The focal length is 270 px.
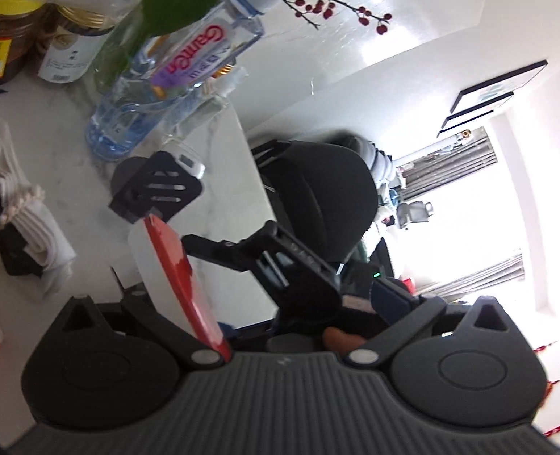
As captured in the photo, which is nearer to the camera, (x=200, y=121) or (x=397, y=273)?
(x=200, y=121)

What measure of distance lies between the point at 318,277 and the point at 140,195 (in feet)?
0.57

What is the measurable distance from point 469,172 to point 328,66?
4244 millimetres

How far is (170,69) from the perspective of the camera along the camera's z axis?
0.16 meters

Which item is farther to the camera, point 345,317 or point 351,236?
point 351,236

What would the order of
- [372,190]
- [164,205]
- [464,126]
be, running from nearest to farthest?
[164,205] < [372,190] < [464,126]

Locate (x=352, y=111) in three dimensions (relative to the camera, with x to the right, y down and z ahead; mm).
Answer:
(268, -427, 910)

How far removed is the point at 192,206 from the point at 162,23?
0.24m

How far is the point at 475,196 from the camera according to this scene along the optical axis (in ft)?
11.70

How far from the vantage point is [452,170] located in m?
3.68

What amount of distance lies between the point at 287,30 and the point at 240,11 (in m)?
0.31

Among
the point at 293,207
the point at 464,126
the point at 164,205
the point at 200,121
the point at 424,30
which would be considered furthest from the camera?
the point at 464,126

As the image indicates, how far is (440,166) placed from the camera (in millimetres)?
3772

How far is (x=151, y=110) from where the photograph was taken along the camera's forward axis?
195 millimetres

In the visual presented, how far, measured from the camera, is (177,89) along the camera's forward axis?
0.588 feet

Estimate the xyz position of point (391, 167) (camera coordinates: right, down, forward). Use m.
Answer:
(1.232, -0.659, 2.772)

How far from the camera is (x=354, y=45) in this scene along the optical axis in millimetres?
465

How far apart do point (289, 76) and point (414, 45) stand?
0.34 m

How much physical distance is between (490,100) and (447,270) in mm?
3492

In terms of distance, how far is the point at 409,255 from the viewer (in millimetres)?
4281

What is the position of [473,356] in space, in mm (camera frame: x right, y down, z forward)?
(50, 34, 51)

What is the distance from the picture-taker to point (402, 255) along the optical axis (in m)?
4.31

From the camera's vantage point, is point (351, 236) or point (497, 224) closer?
point (351, 236)
